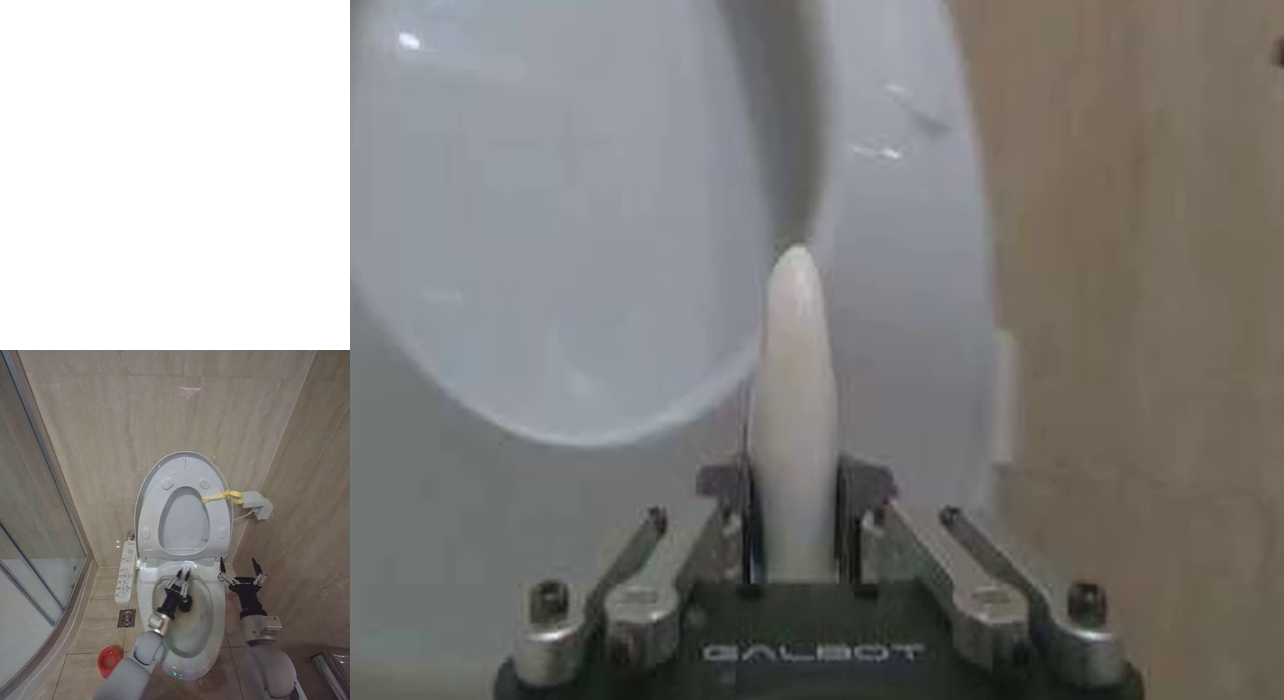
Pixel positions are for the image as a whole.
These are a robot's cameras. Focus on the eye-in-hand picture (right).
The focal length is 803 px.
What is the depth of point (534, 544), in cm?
25.0
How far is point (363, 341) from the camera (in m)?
0.220
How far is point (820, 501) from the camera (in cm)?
17.9
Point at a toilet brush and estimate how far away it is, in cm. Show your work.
Position in the image: (792, 399)
Edge pixels: (749, 414), (837, 414)
Apparent size = 837 − 749 = 88 px
True size ≈ 2.1 cm
Distance from the camera = focal length × true size / apparent size = 803 × 2.1 / 88 = 19.2 cm
